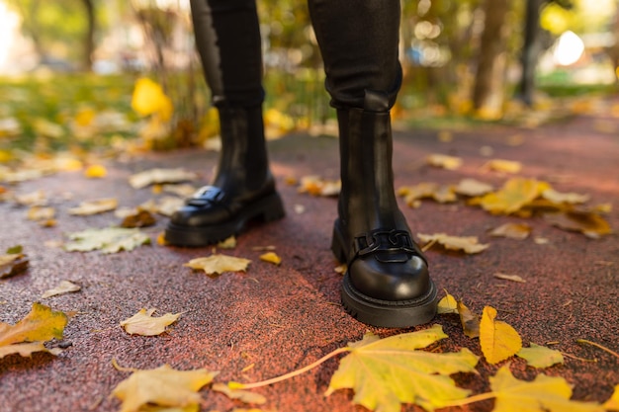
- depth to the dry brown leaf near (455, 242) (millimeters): 1118
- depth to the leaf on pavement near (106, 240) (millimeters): 1159
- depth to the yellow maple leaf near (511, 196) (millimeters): 1326
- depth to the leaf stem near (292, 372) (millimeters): 802
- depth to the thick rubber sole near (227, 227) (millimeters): 1147
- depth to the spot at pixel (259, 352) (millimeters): 838
